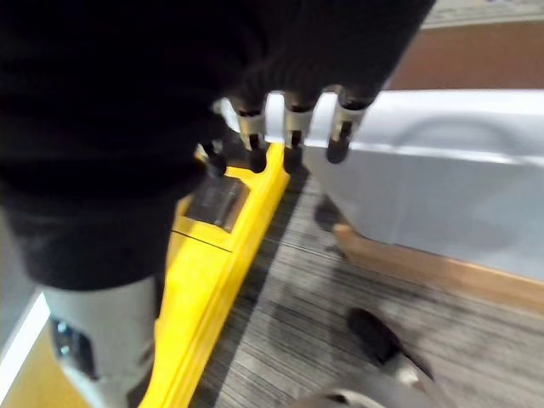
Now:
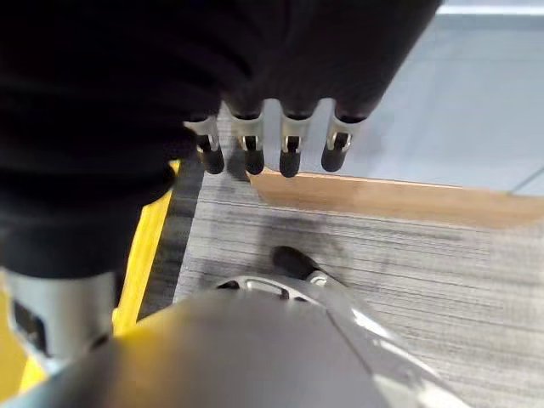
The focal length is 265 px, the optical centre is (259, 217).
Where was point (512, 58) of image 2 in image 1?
out of view
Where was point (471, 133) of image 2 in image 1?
out of view
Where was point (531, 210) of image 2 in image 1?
out of view
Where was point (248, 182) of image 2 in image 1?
[332, 233]
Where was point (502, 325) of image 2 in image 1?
out of view
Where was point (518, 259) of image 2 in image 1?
out of view
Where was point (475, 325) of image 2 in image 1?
out of view
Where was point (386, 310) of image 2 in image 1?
out of view
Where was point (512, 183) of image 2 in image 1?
out of view
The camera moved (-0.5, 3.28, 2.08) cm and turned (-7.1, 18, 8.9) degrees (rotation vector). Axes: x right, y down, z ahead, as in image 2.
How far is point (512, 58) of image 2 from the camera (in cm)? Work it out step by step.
Match in image 1: out of view, so can't triangulate
Estimated depth: about 17.8 cm
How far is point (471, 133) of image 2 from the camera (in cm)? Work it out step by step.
Match in image 1: out of view, so can't triangulate
Estimated depth: about 27.9 cm
